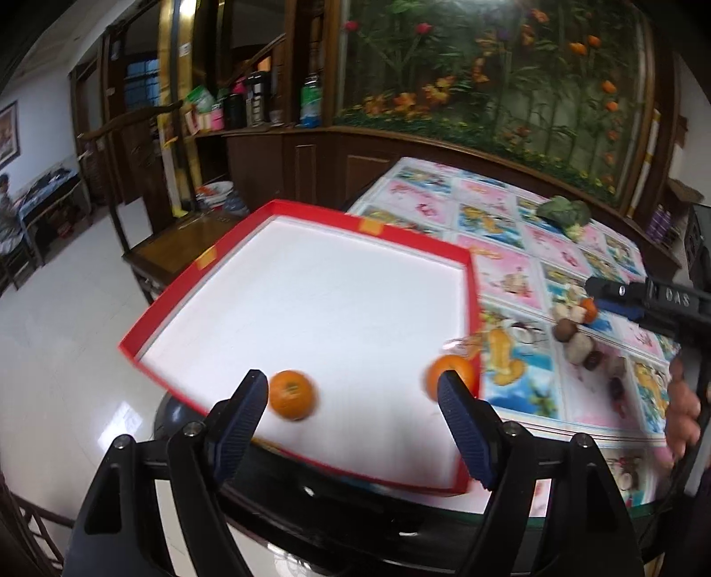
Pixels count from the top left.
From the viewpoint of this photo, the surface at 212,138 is 156.6 cm away.
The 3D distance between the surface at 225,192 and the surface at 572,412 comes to 188.2 cm.
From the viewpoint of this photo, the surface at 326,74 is 106.8 cm away.
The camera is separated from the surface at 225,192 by 154.0 cm.
